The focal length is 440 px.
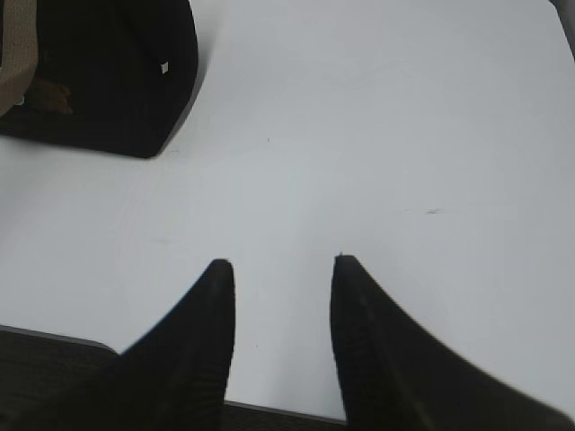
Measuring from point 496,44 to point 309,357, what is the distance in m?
0.415

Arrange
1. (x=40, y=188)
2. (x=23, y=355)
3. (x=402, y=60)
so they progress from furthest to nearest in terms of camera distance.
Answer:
(x=402, y=60) → (x=40, y=188) → (x=23, y=355)

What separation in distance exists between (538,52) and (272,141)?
12.93 inches

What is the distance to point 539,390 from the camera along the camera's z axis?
12.04 inches

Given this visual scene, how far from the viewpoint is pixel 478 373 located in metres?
0.070

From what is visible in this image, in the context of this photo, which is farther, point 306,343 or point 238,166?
point 238,166

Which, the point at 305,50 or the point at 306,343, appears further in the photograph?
the point at 305,50

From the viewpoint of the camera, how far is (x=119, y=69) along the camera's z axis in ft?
1.184

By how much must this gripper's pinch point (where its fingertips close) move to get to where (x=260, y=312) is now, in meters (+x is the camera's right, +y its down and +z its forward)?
(-0.021, 0.059, 0.210)

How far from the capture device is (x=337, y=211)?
0.382 m

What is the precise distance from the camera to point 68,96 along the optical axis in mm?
367

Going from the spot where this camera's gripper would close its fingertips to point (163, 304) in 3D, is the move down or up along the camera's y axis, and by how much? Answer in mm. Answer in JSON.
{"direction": "down", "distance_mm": 54}

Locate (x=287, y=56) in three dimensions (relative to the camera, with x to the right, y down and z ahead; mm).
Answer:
(-3, -159, 490)

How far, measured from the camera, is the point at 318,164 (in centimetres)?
40.9

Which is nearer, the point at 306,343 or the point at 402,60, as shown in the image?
the point at 306,343

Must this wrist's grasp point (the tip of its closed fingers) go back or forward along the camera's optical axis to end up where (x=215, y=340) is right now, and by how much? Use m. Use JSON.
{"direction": "back", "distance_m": 0.032}

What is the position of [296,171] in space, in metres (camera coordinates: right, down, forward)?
(0.007, -0.026, 0.404)

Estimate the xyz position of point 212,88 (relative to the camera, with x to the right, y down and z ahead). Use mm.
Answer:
(-80, -115, 460)

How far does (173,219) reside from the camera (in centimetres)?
37.3

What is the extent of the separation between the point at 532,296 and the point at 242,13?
1.400 feet

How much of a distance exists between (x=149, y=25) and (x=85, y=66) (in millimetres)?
60

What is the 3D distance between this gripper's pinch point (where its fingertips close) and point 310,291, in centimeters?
22.5

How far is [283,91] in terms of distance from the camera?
0.460 m

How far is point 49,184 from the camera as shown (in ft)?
1.278

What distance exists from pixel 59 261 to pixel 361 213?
0.813ft

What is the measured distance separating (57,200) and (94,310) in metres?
0.111

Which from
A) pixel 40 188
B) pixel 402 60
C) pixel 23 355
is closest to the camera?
pixel 23 355
